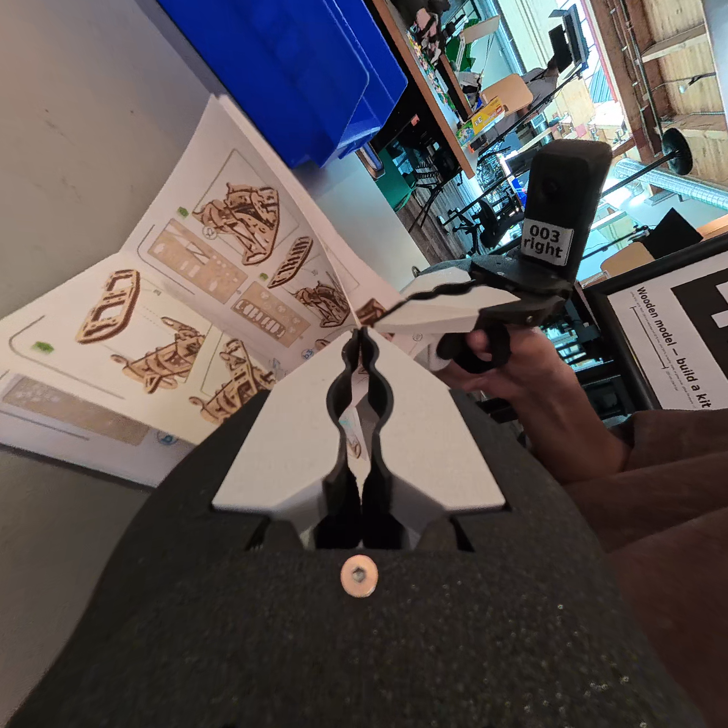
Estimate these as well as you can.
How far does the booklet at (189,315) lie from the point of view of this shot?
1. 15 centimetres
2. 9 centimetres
1.
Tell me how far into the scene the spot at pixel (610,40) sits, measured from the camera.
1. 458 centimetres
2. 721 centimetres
1.
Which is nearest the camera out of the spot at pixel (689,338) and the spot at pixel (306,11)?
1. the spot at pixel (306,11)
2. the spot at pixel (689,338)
1.
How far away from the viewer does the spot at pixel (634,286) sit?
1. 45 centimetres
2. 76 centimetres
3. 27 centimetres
1.
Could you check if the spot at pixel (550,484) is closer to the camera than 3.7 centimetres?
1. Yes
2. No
2.
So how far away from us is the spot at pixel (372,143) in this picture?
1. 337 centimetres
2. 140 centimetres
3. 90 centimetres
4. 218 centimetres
2.
